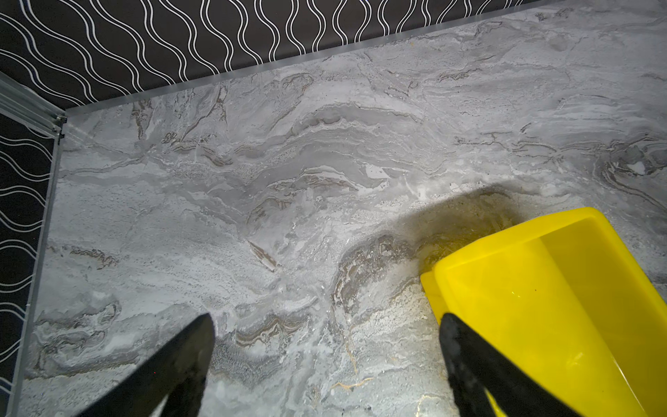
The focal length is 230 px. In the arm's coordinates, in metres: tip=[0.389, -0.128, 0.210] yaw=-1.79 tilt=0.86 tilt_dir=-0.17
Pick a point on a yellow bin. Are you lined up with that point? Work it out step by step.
Yellow bin: pixel (550, 287)
Going straight down, the gripper lands at: (336, 312)
Offset right in the image ≈ 0.253 m
Offset up in the image ≈ 0.022 m
Image right, in the arm's axes = (cos(yaw), sin(yaw)) = (cos(-1.79), sin(-1.79)) = (-0.217, -0.976)
Image up, in the arm's axes = (-sin(yaw), cos(yaw)) = (0.976, -0.217)
Move = offset right × image right + offset up × image up = 0.253 × (-0.217, -0.976) + 0.022 × (0.976, -0.217) = (-0.033, -0.252) m
Target = tip + move = (0.389, -0.128) + (-0.033, -0.252) = (0.356, -0.380) m
Length of the move = √((-0.033)² + (-0.252)²) = 0.254 m
Lined up (within 0.02 m)? 0.254 ≥ 0.02, so no
